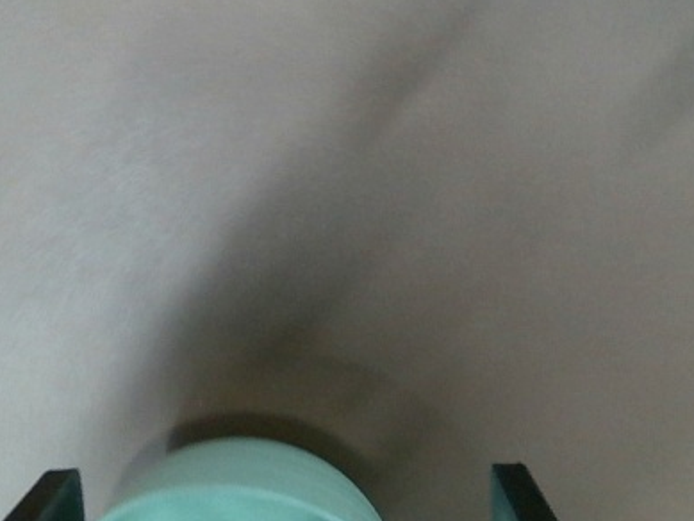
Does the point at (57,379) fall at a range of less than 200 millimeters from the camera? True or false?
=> false
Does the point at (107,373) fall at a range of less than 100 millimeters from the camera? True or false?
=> false
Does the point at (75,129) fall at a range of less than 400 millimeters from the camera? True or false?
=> true
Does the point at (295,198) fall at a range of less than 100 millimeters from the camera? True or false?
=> false
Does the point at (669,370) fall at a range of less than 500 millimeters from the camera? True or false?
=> true
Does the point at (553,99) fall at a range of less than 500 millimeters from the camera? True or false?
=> true
